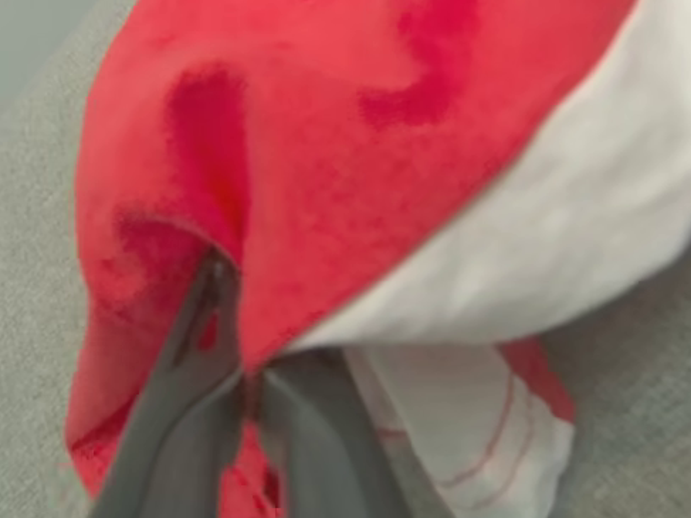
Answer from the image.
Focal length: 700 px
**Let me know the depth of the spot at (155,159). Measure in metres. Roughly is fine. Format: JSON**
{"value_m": 0.09}

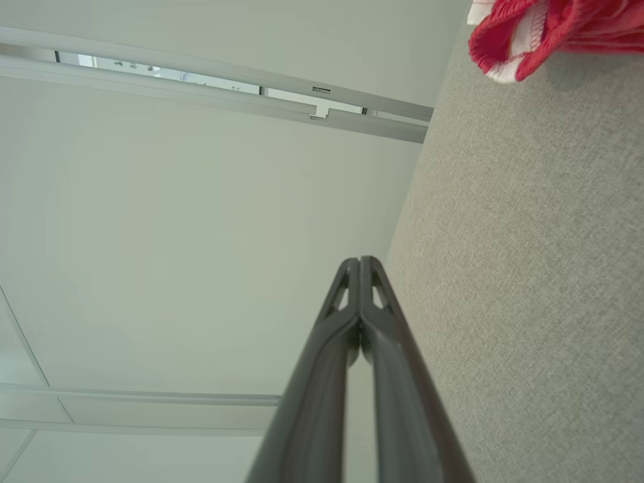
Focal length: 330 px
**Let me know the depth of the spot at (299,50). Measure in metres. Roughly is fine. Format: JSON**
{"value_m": 0.63}

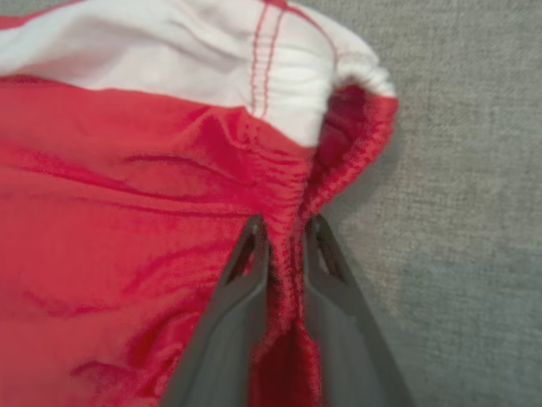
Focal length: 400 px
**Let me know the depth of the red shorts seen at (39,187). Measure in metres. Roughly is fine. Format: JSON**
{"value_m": 0.14}

